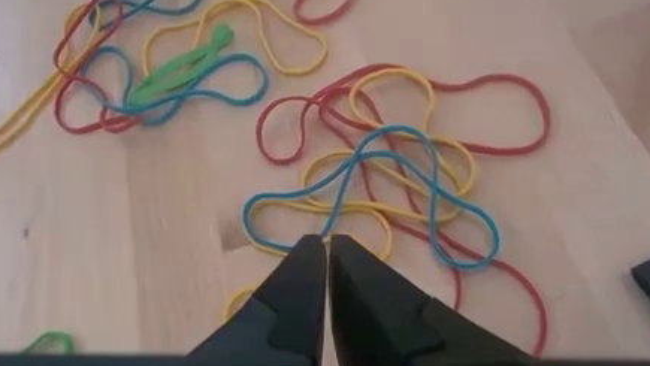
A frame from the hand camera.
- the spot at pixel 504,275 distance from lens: 0.203 m.
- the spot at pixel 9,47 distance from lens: 0.317 m.
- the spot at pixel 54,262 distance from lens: 0.241 m.
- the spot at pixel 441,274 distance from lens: 0.207 m.
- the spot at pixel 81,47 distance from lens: 0.303 m.
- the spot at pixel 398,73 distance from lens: 0.250 m.
